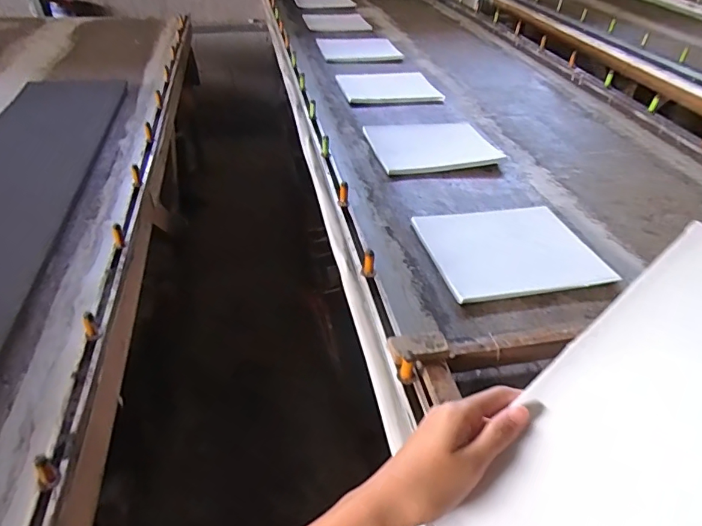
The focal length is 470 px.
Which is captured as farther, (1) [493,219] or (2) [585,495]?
(1) [493,219]

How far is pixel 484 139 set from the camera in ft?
3.70

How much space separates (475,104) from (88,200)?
1.01m

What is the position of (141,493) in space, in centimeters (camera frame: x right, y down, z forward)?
(-49.6, 54.6, 110.1)

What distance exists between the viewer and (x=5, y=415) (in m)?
0.59

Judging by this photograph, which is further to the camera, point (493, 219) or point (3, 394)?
point (493, 219)

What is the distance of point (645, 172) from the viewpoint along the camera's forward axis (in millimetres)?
1039

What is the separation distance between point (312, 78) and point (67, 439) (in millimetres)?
1166

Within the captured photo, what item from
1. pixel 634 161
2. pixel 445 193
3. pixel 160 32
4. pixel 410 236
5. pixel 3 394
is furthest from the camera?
pixel 160 32

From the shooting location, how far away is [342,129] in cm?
115.4

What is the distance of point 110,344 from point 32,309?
0.14 meters

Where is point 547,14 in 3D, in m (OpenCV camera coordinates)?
(0.884, -1.119, 2.094)

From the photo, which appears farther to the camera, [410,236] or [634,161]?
[634,161]

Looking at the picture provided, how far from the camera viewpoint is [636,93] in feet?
5.59

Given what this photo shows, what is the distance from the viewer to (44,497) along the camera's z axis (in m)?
0.49

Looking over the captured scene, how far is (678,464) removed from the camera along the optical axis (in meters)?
0.28

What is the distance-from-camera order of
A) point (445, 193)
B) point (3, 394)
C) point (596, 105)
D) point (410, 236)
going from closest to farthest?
1. point (3, 394)
2. point (410, 236)
3. point (445, 193)
4. point (596, 105)

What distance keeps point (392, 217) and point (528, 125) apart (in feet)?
1.91

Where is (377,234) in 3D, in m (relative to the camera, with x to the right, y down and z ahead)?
(0.047, -0.050, 0.815)

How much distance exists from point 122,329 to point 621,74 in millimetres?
1897

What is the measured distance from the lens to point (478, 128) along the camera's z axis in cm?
117.8

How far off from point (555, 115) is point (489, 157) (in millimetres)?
365

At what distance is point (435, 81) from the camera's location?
4.839 ft
